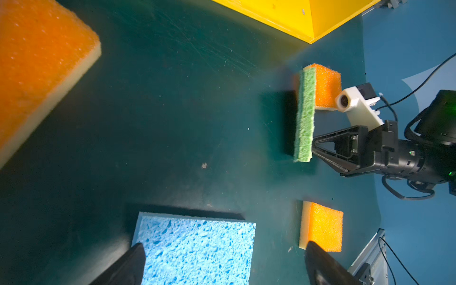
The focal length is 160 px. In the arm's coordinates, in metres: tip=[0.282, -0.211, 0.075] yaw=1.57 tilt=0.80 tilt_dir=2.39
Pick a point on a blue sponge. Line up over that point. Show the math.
Blue sponge: at (198, 250)
Spot straight below the gripper: (187, 222)
Error right in the picture ≈ 0.011 m
Error up in the picture ≈ -0.025 m
Picture right, in the arm's axes = (cos(yaw), sin(yaw)) = (cos(1.57), sin(1.57)) = (0.001, 1.000)
Picture up, in the arm's axes = (-sin(yaw), cos(yaw)) = (-1.000, 0.001)
Move = error right × picture right + error up × picture up = 0.011 × (0.001, 1.000) + (-0.025) × (-1.000, 0.001) = (0.025, 0.011) m
New position = tip + move = (0.282, -0.211) + (0.025, 0.011) = (0.307, -0.200) m
Length of the move = √(0.025² + 0.011²) = 0.027 m
Lined up to begin with (within 0.02 m)? 0.027 ≥ 0.02, so no
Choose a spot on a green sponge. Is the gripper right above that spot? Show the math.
Green sponge: at (307, 75)
Spot straight below the gripper: (187, 222)
Error right in the picture ≈ 0.188 m
Error up in the picture ≈ 0.178 m
Picture right, in the arm's axes = (cos(yaw), sin(yaw)) = (cos(1.57), sin(1.57)) = (0.001, 1.000)
Picture up, in the arm's axes = (-sin(yaw), cos(yaw)) = (-1.000, 0.001)
Move = error right × picture right + error up × picture up = 0.188 × (0.001, 1.000) + 0.178 × (-1.000, 0.001) = (-0.178, 0.188) m
New position = tip + move = (0.282, -0.211) + (-0.178, 0.188) = (0.104, -0.023) m
Length of the move = √((-0.178)² + 0.188²) = 0.259 m
Lined up (within 0.02 m)? 0.259 ≥ 0.02, so no
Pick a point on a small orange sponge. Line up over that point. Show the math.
Small orange sponge: at (328, 88)
Spot straight below the gripper: (187, 222)
Error right in the picture ≈ 0.272 m
Error up in the picture ≈ 0.183 m
Picture right, in the arm's axes = (cos(yaw), sin(yaw)) = (cos(1.57), sin(1.57)) = (0.001, 1.000)
Picture up, in the arm's axes = (-sin(yaw), cos(yaw)) = (-1.000, 0.001)
Move = error right × picture right + error up × picture up = 0.272 × (0.001, 1.000) + 0.183 × (-1.000, 0.001) = (-0.183, 0.272) m
New position = tip + move = (0.282, -0.211) + (-0.183, 0.272) = (0.099, 0.061) m
Length of the move = √((-0.183)² + 0.272²) = 0.328 m
Lined up to begin with (within 0.02 m)? 0.328 ≥ 0.02, so no
